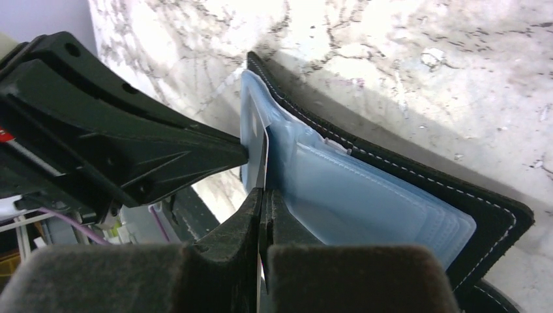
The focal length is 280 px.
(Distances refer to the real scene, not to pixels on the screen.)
What's the straight distance from point 520,175 over to point 27,113? Roughly is fine. Don't use digits.
=> eight inches
how far away is point 186,130 from the camera in this shot
Roughly is fine. Don't use digits.
=> seven inches
What's nearer the camera in this picture, point 123,51 or point 305,74?
=> point 305,74
